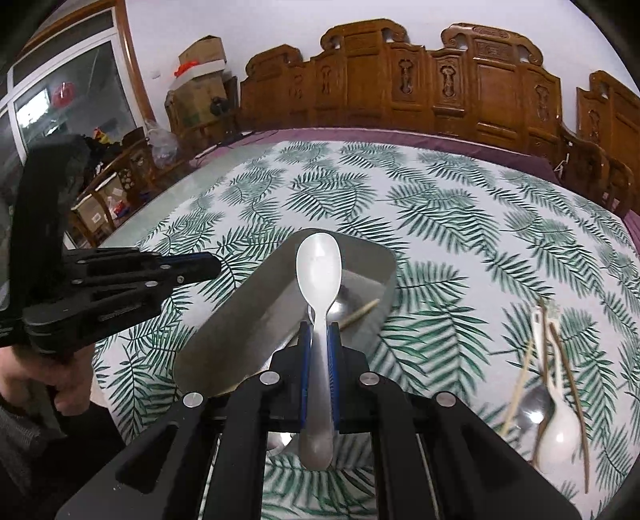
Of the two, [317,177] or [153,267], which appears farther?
[317,177]

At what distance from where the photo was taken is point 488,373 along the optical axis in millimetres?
168

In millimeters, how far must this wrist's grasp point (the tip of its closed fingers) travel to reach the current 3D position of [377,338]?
111

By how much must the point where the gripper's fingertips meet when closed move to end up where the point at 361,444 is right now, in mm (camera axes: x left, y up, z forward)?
(-32, -99, 26)

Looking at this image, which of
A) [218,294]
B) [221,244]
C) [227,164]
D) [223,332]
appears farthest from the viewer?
[227,164]

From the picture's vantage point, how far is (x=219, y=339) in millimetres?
216

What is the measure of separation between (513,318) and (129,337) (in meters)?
0.488

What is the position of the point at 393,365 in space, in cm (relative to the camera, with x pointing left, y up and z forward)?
(-6.6, -8.4, 19.9)

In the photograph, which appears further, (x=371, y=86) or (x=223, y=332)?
(x=371, y=86)

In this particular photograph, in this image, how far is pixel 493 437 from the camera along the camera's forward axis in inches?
1.75

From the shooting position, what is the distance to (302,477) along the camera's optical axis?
5.56 inches

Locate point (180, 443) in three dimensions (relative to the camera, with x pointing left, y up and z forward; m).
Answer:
(0.038, -0.047, 0.046)

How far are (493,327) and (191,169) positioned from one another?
170.7cm

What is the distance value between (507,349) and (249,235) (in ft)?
1.251

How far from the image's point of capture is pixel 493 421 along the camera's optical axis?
137mm

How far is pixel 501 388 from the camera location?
0.154 metres

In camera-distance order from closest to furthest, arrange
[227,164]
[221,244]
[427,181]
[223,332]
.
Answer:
[223,332] → [221,244] → [427,181] → [227,164]

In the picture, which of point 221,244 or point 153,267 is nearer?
point 153,267

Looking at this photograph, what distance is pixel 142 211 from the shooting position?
0.639m

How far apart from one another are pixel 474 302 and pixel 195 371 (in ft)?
0.936

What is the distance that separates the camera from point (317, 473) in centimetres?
14.3

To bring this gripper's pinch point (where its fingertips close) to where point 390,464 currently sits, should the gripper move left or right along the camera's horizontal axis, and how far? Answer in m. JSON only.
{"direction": "right", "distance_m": 0.016}

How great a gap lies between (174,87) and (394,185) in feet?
6.908

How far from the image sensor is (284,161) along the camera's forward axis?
2.034ft

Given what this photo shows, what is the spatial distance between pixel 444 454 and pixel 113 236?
88.0 cm

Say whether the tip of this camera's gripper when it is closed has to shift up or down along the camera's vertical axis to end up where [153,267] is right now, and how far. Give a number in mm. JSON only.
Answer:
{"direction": "up", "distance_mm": 38}

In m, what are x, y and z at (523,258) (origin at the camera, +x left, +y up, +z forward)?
(-0.273, 0.015, 0.246)
